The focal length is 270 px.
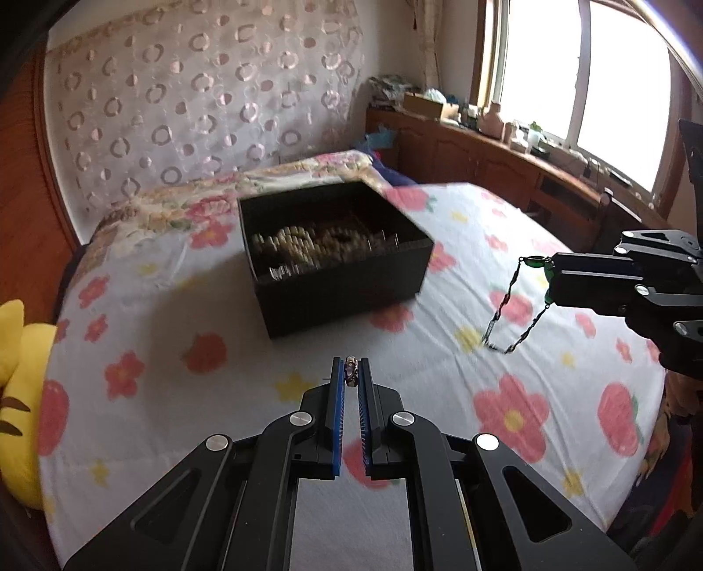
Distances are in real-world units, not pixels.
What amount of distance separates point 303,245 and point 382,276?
0.253 feet

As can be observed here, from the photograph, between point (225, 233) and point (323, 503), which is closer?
point (323, 503)

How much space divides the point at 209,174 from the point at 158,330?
1.93 m

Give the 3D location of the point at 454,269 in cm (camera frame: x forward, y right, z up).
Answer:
(25.6, 10.3, 2.9)

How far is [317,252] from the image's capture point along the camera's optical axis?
22.6cm

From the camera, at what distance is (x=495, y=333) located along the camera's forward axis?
0.20m

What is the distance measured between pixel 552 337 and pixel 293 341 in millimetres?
228

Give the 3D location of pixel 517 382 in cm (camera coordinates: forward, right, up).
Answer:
(16.9, 12.5, -6.3)

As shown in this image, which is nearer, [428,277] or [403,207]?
[428,277]

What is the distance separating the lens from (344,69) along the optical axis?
150.1cm

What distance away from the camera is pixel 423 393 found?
0.540 feet

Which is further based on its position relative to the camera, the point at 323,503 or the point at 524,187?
the point at 524,187

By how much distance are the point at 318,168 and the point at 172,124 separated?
3.852ft

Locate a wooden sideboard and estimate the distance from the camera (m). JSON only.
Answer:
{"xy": [483, 154], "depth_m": 1.197}

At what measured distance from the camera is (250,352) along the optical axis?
7.05 inches

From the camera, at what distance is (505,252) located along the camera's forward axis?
0.952ft

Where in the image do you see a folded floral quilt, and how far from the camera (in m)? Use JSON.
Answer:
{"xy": [264, 185], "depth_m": 1.050}

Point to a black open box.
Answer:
(338, 255)

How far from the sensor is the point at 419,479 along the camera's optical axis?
55 mm

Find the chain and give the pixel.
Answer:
(510, 312)

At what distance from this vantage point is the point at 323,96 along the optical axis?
5.285 ft

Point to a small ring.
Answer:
[350, 370]
